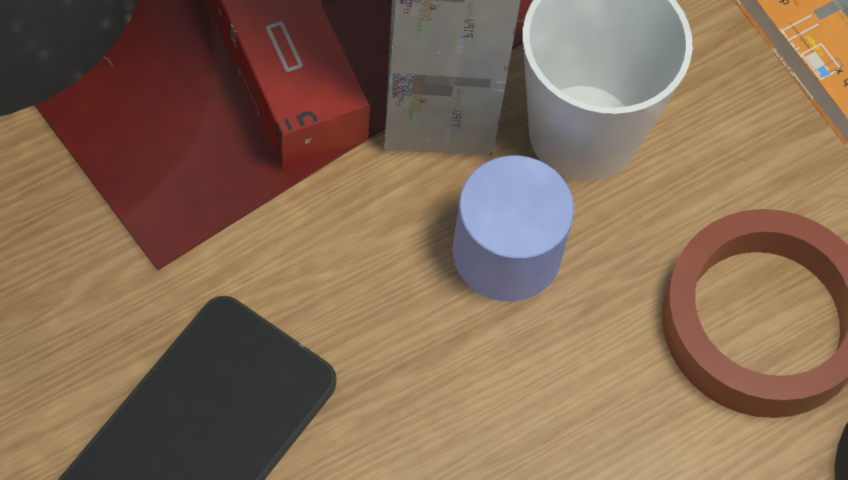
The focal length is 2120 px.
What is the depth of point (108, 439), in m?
0.991
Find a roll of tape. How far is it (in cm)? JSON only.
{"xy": [712, 363], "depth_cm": 100.7}
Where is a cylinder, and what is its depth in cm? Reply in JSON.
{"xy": [512, 228], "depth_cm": 100.1}
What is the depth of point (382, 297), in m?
1.039
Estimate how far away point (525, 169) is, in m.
1.015
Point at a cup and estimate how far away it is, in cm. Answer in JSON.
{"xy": [600, 73], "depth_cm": 108.1}
